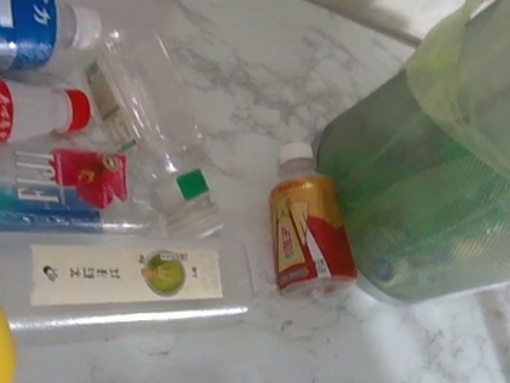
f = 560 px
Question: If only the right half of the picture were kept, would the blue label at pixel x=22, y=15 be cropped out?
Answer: Yes.

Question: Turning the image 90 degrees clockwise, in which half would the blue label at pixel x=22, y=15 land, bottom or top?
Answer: Top.

